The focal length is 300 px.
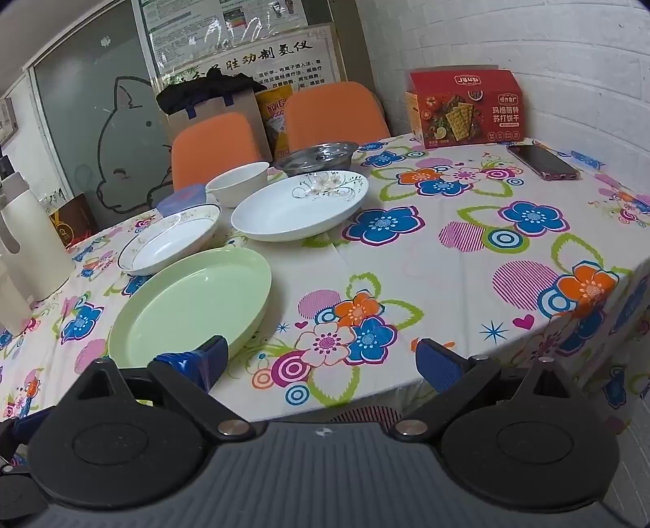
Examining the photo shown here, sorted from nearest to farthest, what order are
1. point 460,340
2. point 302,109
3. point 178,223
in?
point 460,340
point 178,223
point 302,109

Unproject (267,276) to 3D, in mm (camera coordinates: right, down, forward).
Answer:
(-53, 10, 272)

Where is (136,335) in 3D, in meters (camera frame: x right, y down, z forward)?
(-0.195, 0.072, 0.264)

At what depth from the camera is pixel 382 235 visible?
0.317 meters

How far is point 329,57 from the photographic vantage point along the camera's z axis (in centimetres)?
125.7

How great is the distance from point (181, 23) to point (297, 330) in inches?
64.64

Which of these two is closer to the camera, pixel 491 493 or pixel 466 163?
pixel 491 493

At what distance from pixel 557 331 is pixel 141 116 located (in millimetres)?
1824

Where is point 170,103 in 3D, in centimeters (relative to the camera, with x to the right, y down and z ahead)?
(-70.6, -73.8, 111.1)

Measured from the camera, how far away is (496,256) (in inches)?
9.62

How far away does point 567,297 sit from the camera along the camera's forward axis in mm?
183

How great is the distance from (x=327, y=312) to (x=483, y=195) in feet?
0.844

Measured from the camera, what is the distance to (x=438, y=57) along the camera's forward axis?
0.713 meters

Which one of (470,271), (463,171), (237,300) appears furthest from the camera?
(463,171)

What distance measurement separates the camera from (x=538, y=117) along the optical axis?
448 mm

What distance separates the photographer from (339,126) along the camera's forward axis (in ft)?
3.359

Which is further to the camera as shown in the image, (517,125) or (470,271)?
(517,125)

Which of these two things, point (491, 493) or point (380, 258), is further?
point (380, 258)

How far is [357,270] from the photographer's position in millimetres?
278

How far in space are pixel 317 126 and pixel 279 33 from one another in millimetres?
670

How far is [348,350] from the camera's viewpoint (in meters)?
0.205

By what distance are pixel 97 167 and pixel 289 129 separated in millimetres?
1281

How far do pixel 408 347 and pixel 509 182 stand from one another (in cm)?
31.2
